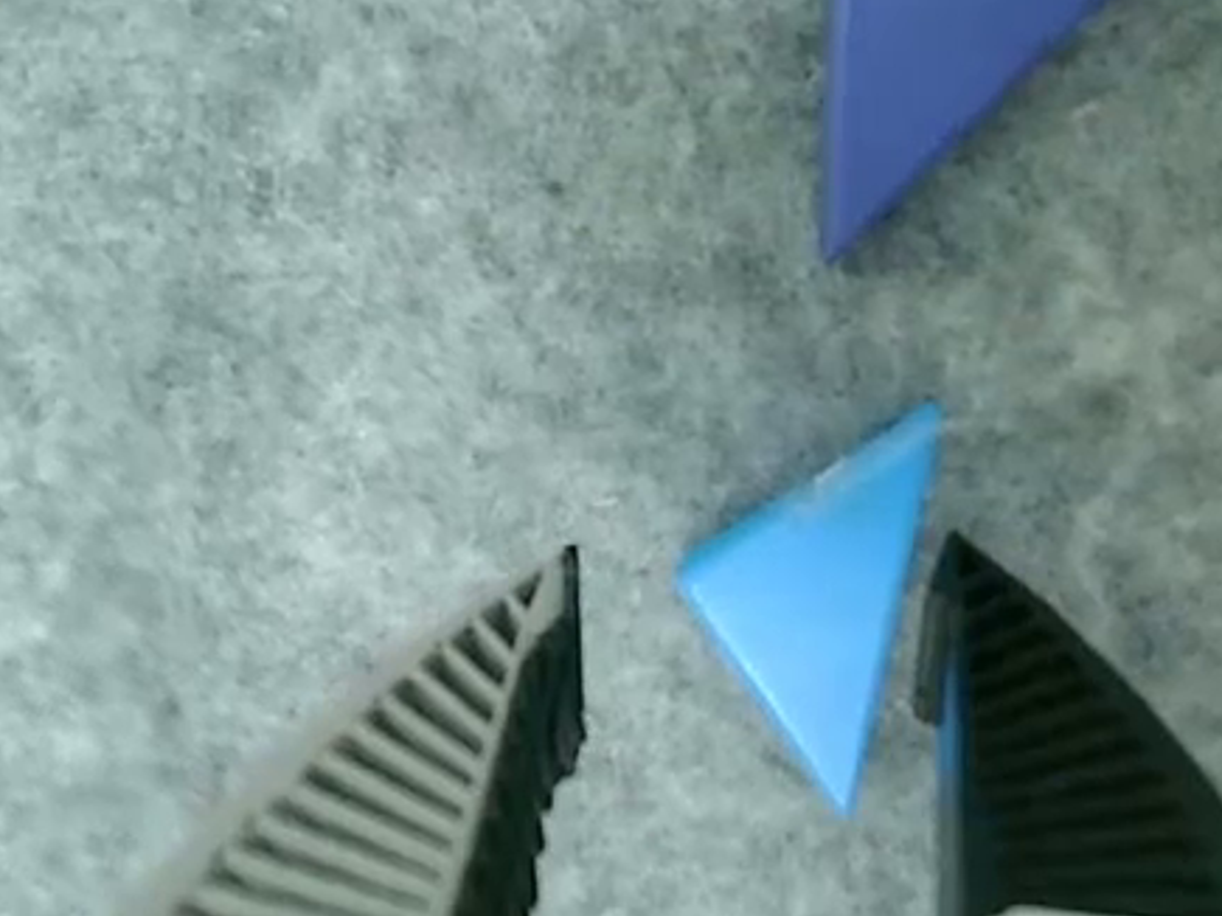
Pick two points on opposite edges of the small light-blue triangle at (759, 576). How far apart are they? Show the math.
Physical span ≈ 2.4 cm
Opposite edges: (686, 559), (896, 610)
Apparent span = √((896 - 686)² + (610 - 559)²) = 216 px
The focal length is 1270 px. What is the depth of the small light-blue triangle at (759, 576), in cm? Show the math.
Depth = focal length · physical span / apparent span = 1270 · 2.4 / 216 = 14.1 cm
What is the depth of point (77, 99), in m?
0.137
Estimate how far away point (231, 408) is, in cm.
14.3
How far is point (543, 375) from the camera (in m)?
0.143
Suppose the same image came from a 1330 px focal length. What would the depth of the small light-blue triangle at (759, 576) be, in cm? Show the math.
Depth = focal length · physical span / apparent span = 1330 · 2.4 / 216 = 14.8 cm
